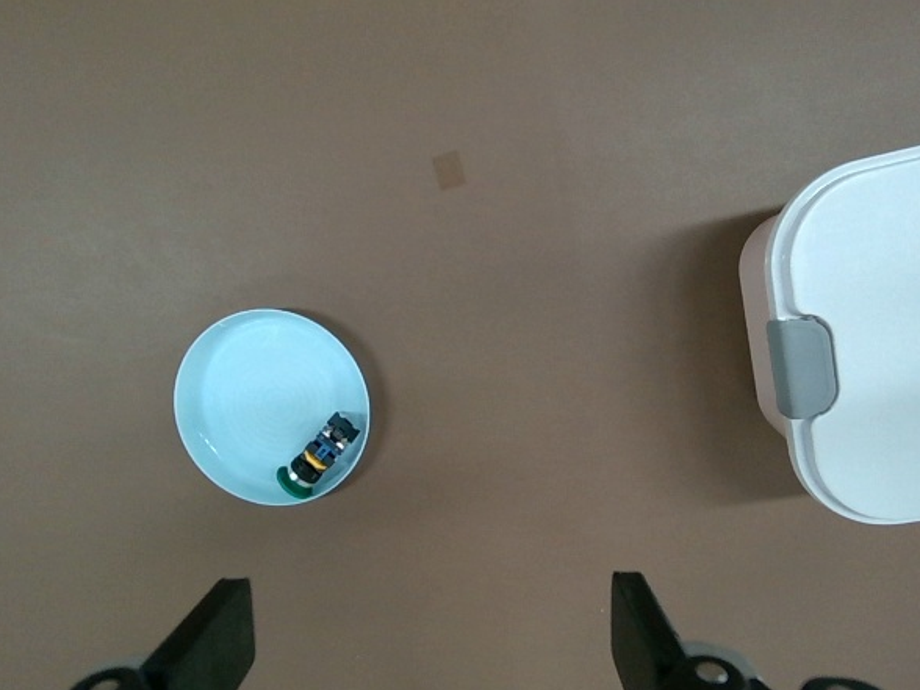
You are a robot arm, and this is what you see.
Forward distance along the approach axis, fingertips to the pale blue plate located at (266, 376)? Tell me briefly.
40.5 centimeters or so.
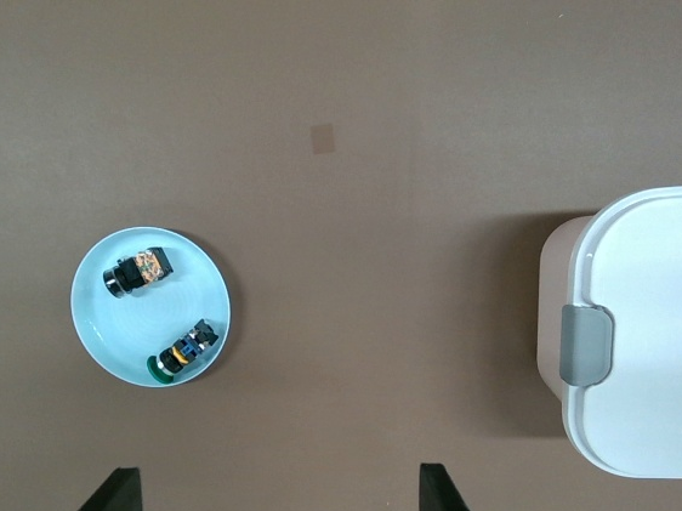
Forward distance along the approach axis, fingertips to the pale blue plate located at (121, 330)? Tell me briefly.
39.0 centimeters or so.
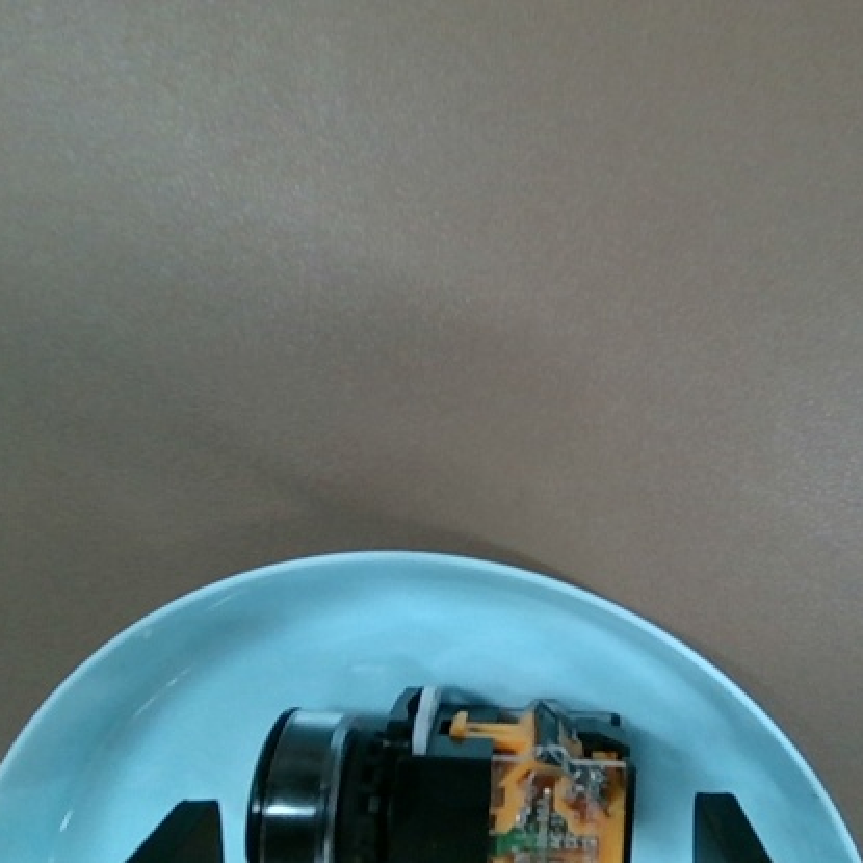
Forward distance along the approach axis, fingertips to the plate located at (163, 718)? Tell me briefly.
0.7 centimeters or so.
